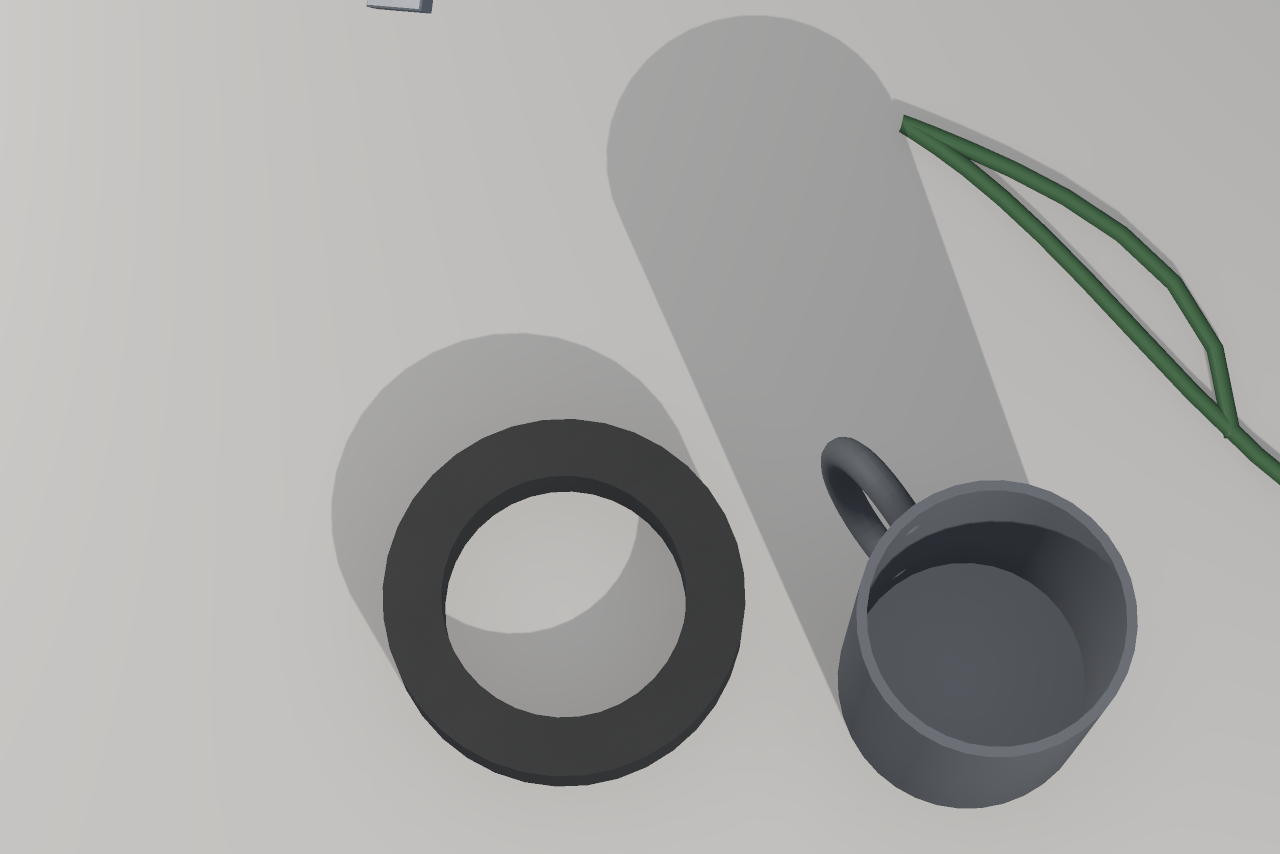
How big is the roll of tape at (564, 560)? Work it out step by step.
True size ≈ 11.4 cm
Opposite edges: (564, 419), (564, 785)
Apparent size = 785 - 419 = 366 px
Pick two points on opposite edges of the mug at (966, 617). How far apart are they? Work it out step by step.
True size ≈ 8.2 cm
Opposite edges: (848, 627), (1136, 605)
Apparent size = √((1136 - 848)² + (627 - 605)²) = 289 px
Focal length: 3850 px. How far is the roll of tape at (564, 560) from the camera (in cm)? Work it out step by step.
Distance = focal length · true size / apparent size = 3850 · 11.4 / 366 = 119.9 cm
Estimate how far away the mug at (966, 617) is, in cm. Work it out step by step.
Distance = focal length · true size / apparent size = 3850 · 8.2 / 289 = 109.2 cm
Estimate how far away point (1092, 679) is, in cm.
118.3
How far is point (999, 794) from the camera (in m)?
1.174
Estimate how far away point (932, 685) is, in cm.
120.5
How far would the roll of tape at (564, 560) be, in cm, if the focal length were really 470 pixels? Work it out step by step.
Distance = focal length · true size / apparent size = 470 · 11.4 / 366 = 14.6 cm
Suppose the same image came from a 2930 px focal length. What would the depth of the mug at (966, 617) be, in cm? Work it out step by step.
Distance = focal length · true size / apparent size = 2930 · 8.2 / 289 = 83.1 cm
